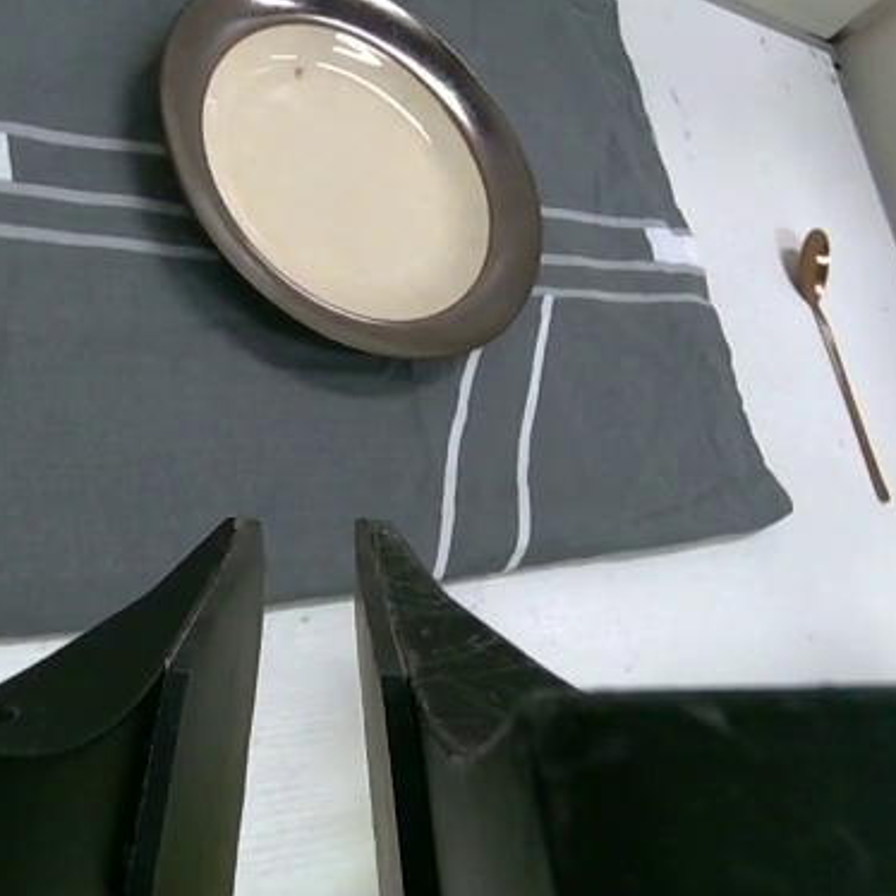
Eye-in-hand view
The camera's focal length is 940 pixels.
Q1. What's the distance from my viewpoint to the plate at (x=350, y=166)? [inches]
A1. about 19.2 inches

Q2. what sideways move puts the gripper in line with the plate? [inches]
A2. right by 0.5 inches

